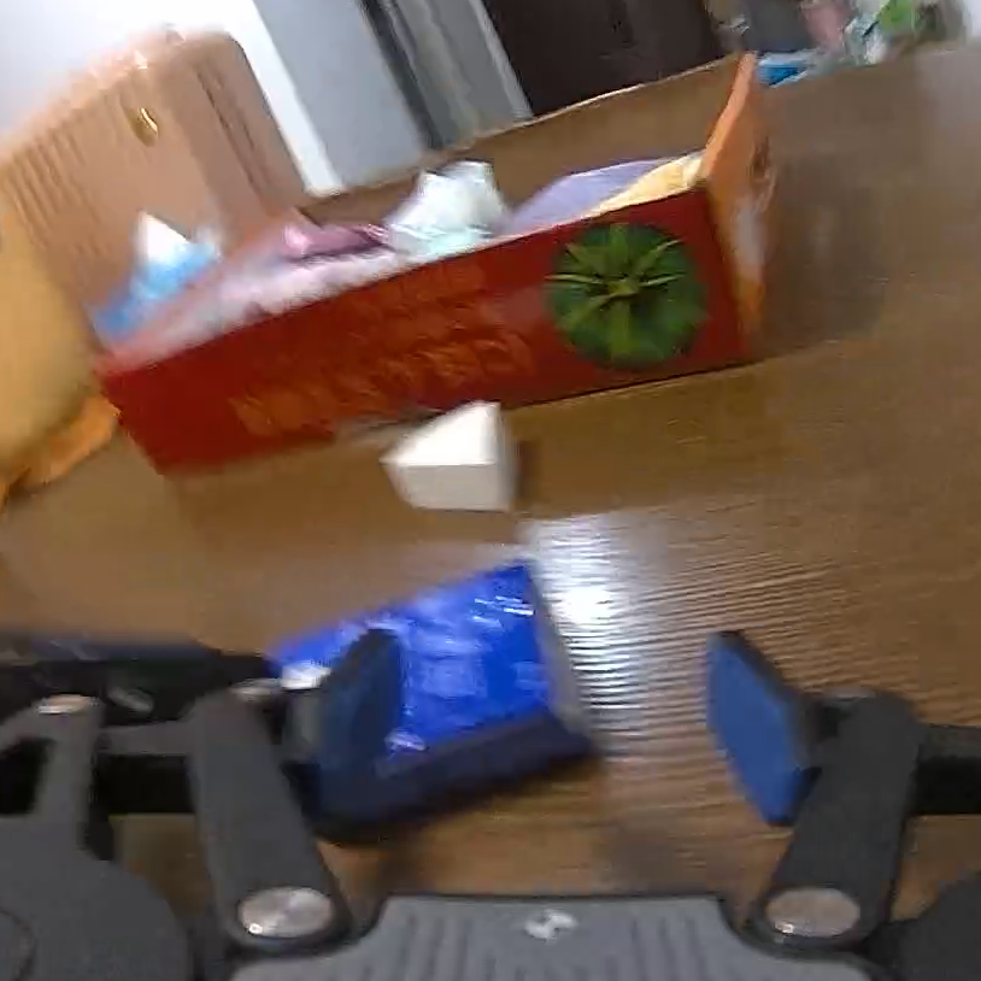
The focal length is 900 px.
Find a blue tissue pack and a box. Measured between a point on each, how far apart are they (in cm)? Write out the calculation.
Blue tissue pack: pixel (488, 714), depth ~ 18.9 cm
Box: pixel (501, 322), depth ~ 33.4 cm
Gap across the image ~ 10.3 cm
Depth gap = 33.4 - 18.9 = 14.5 cm
Straight-line distance = sqrt(gap across the image**2 + depth gap**2) = sqrt(10.3**2 + 14.5**2) = 17.8 cm
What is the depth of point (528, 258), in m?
0.314
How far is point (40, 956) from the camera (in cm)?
4.3
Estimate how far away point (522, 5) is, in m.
4.485
